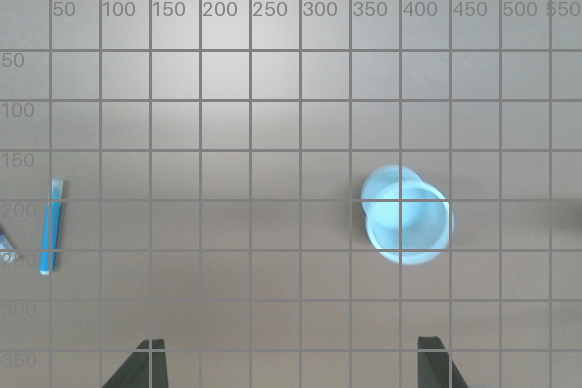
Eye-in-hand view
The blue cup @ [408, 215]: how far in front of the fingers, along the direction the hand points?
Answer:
In the gripper's forward direction, the gap from the tips to the blue cup @ [408, 215] measures 0.381 metres.
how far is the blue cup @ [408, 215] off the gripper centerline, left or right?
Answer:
The TCP must translate sideways to align with the blue cup @ [408, 215], by 0.126 metres to the right.
